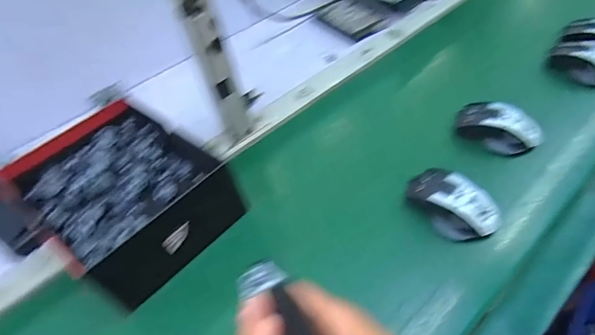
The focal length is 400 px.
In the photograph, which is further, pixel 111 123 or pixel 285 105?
pixel 285 105

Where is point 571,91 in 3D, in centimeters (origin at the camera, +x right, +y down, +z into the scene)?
(46.3, -13.0, 63.8)

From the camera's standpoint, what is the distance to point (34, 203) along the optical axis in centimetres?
55.2

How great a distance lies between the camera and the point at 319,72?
715 mm

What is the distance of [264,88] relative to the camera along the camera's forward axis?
2.291 feet

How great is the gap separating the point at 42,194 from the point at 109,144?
0.341 feet

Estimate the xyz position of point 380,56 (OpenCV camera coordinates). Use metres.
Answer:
(0.154, -0.203, 0.736)

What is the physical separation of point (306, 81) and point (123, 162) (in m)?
0.32

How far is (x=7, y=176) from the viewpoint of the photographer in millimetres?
541

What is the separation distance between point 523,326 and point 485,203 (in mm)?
142

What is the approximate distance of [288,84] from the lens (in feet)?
2.31

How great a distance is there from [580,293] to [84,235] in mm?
825

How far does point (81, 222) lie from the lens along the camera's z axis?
52.4cm

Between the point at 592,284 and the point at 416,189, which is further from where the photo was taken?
the point at 592,284

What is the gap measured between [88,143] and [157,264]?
23.6 centimetres

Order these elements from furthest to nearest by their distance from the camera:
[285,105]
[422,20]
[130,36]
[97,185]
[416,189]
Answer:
[130,36]
[422,20]
[285,105]
[97,185]
[416,189]

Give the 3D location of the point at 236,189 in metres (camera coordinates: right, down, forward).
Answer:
(-0.075, 0.028, 0.517)

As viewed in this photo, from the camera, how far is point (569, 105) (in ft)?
2.11

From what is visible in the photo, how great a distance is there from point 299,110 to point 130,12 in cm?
46.4

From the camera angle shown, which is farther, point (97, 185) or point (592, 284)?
point (592, 284)

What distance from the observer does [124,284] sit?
0.44m

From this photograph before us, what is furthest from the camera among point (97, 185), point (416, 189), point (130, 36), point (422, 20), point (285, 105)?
point (130, 36)

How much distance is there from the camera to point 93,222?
53.2 centimetres
